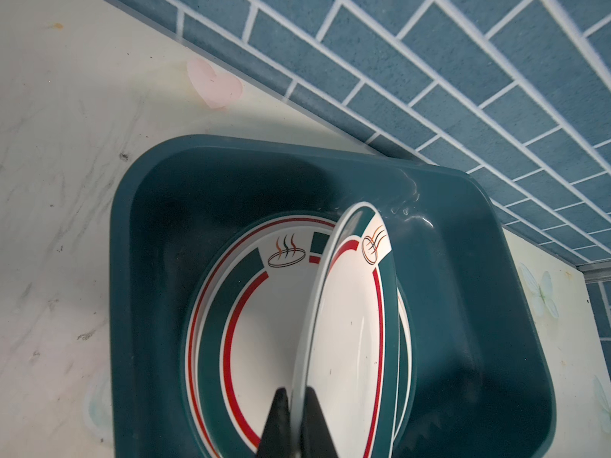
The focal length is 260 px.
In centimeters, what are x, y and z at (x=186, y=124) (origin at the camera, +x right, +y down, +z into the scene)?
(-10.5, -8.4, 22.5)

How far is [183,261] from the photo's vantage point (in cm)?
18.5

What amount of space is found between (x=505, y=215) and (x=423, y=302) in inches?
12.12

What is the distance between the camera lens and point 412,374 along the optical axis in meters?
0.221

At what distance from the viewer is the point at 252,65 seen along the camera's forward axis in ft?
0.955

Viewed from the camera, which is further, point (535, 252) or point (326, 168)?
point (535, 252)

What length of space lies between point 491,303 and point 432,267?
6.7 centimetres

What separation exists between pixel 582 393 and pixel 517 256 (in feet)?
0.783

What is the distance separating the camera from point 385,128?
34.6cm

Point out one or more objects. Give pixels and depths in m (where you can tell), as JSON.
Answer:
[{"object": "matching plate", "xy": [253, 317], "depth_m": 0.174}, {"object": "dark teal plastic bin", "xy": [452, 278], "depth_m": 0.319}, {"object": "teal-and-red-ringed white plate", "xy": [349, 317]}]

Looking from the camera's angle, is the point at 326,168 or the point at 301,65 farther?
the point at 301,65

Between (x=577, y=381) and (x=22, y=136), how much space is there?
763mm

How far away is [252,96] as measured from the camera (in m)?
0.271

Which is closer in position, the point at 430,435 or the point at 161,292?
the point at 161,292

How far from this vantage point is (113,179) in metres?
0.183

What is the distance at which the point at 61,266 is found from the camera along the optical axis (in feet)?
0.501

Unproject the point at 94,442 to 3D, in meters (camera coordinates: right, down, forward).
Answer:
(-0.123, 0.116, 0.133)

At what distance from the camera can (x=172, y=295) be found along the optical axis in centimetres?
17.4
